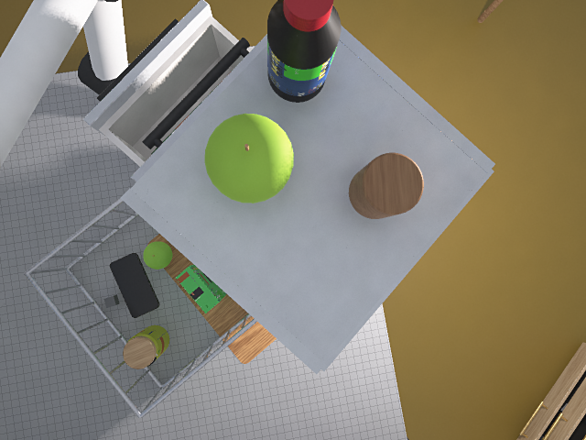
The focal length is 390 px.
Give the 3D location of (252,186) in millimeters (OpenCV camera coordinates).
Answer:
(-29, -24, 280)

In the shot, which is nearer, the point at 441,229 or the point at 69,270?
the point at 441,229

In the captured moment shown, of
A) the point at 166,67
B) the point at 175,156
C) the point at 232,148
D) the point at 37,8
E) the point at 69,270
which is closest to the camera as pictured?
the point at 232,148

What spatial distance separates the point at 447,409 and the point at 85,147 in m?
1.641

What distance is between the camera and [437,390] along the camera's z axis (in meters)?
1.638

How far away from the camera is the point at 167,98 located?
550 millimetres

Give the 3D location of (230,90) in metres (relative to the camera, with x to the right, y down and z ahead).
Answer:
(-0.054, -0.111, 0.338)

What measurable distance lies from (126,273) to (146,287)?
5.5cm

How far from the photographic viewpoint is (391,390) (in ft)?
3.114

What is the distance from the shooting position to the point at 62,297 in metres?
0.919

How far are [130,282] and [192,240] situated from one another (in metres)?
0.675

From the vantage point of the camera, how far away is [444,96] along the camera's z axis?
1.722 m

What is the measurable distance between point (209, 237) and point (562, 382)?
187.9 centimetres

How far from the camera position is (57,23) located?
54.3 centimetres

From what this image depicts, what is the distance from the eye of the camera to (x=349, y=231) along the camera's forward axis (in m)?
0.336

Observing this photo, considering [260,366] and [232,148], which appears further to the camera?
[260,366]

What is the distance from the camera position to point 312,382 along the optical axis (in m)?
0.940

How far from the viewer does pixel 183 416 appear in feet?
3.011

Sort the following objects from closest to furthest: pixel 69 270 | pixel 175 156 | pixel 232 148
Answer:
pixel 232 148, pixel 175 156, pixel 69 270

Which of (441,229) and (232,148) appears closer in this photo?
(232,148)

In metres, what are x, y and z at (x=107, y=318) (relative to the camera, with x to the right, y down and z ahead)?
(-0.429, 0.228, 0.912)

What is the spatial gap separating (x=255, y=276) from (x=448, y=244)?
59.83 inches

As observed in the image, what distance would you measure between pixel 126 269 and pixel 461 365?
140.6 centimetres
